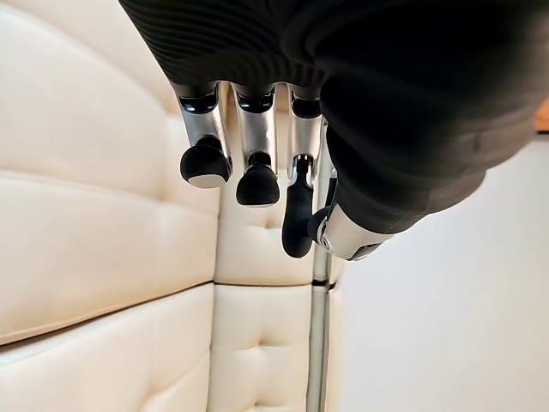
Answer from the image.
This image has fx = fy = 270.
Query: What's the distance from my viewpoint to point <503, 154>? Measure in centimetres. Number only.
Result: 4.9
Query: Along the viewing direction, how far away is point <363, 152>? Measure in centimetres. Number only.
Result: 5.7
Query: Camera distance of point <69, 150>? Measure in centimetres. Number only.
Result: 36.5
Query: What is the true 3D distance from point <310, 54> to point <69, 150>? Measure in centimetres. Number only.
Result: 43.1
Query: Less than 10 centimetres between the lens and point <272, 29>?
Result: yes
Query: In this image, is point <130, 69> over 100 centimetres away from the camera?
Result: no
